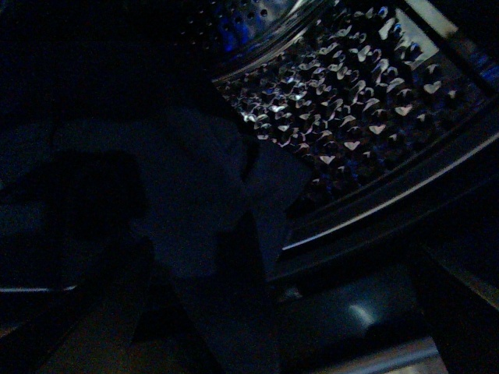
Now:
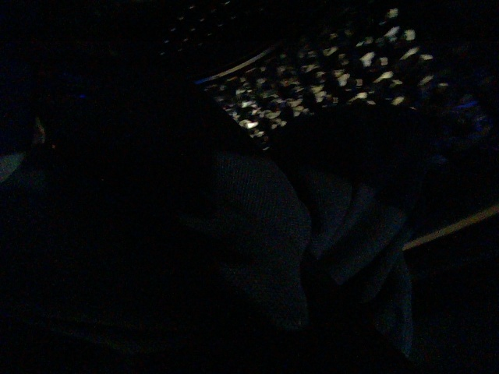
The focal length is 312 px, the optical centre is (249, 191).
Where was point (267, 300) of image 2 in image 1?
on the gripper
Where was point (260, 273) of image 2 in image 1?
on the gripper
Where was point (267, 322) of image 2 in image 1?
on the gripper
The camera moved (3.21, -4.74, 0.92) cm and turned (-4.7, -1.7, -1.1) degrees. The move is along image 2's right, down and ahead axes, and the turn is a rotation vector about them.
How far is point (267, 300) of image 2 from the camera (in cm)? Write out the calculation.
Same point in image 1: it moves with the camera, so can't triangulate
Estimated depth ~ 6.3 cm
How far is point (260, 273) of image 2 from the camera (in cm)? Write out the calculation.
Same point in image 1: it moves with the camera, so can't triangulate
Estimated depth ~ 6.6 cm
